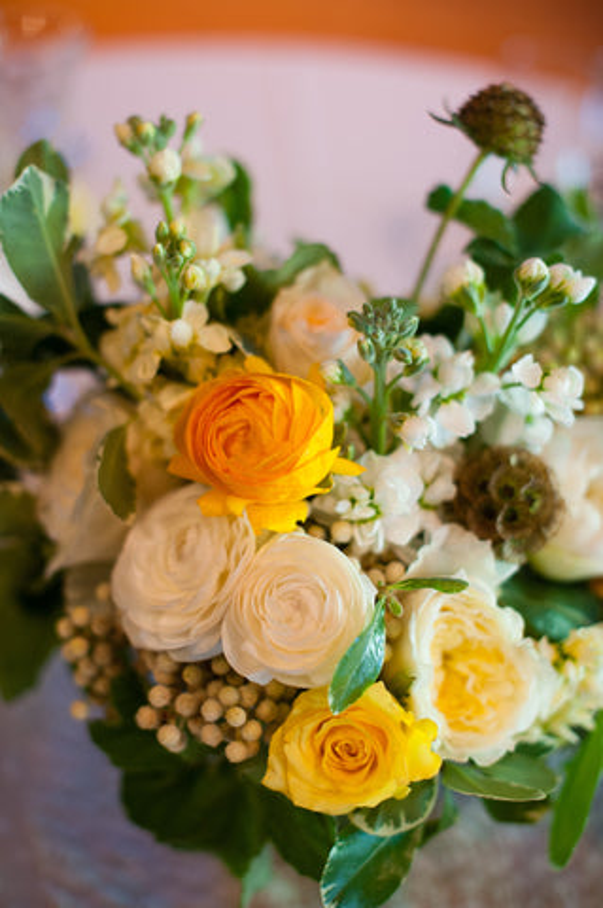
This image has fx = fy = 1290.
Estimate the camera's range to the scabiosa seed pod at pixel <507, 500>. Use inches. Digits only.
15.0
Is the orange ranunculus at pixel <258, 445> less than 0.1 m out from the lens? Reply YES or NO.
NO.
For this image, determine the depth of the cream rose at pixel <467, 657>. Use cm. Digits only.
37.6
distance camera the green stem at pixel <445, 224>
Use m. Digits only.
0.414
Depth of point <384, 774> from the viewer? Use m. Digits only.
0.346
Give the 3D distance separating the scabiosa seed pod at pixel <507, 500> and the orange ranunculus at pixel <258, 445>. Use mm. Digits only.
81
